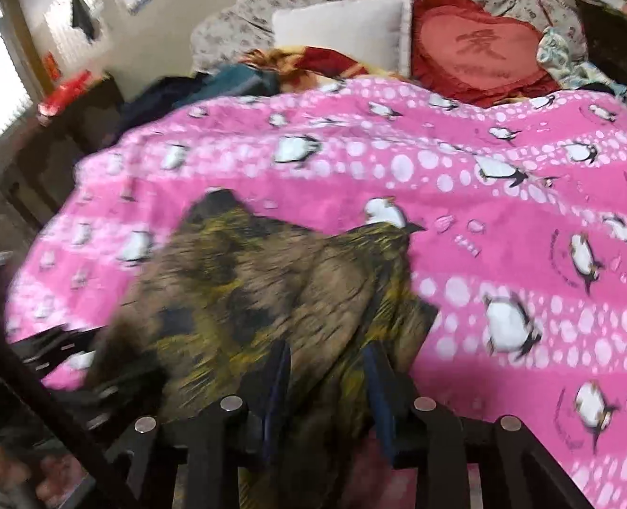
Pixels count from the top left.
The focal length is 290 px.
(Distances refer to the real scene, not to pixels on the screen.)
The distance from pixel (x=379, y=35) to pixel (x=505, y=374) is 0.761 metres.
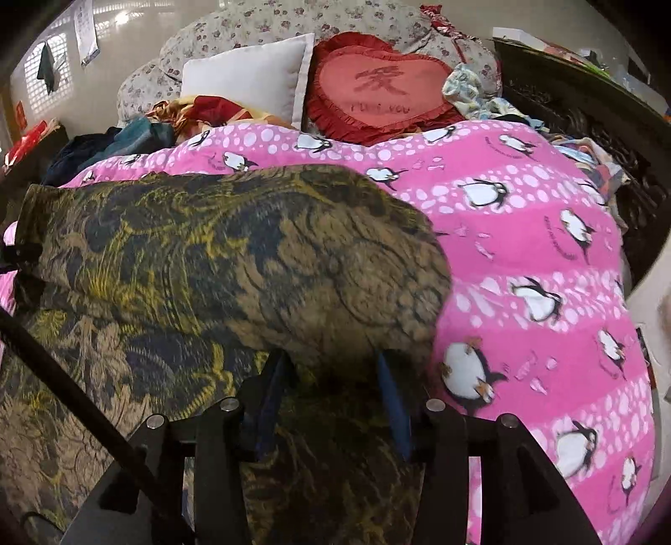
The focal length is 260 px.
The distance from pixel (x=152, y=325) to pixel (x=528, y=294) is 0.263 metres.
